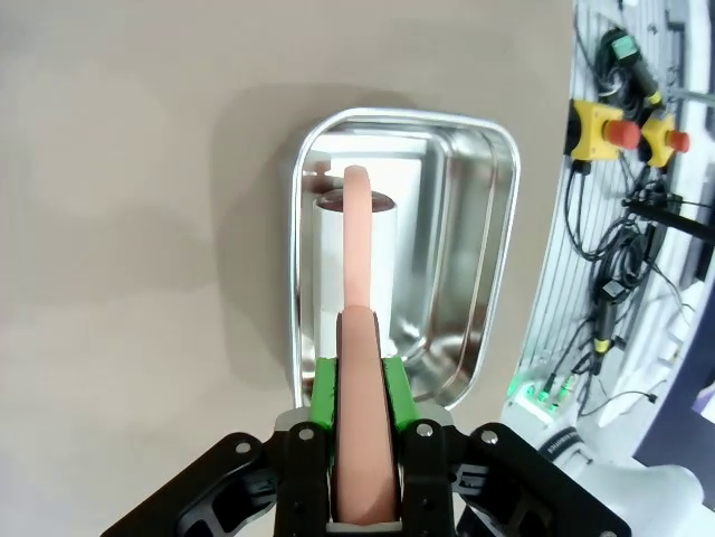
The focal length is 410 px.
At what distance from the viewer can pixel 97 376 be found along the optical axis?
8.06 inches

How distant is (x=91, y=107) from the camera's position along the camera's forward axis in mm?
154

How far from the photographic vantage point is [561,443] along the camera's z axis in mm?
547

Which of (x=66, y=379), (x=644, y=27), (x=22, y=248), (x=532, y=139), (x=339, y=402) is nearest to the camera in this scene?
(x=339, y=402)

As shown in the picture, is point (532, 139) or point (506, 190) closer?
point (506, 190)

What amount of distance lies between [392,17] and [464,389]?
0.783 feet

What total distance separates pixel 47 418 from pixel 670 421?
44.12 inches

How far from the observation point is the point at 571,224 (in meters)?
0.57

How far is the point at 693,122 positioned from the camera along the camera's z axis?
1.963 ft

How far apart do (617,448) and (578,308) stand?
0.78 meters

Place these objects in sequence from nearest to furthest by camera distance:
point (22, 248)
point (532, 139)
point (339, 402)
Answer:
1. point (339, 402)
2. point (22, 248)
3. point (532, 139)

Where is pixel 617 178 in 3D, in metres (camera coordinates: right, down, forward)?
(0.448, -0.165, 0.585)

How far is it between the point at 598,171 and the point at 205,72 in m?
0.60

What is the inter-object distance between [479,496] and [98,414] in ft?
0.76

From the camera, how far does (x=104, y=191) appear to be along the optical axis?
173 millimetres

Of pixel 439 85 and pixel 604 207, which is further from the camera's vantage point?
pixel 604 207

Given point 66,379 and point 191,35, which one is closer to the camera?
point 191,35

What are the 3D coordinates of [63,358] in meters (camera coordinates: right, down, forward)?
(-0.172, 0.049, 0.191)

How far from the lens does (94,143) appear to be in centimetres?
16.2

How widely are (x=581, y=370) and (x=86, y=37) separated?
922 mm

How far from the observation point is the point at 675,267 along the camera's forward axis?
0.76 m

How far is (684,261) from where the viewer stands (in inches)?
30.72

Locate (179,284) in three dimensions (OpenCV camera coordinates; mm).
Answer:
(-98, 5, 209)
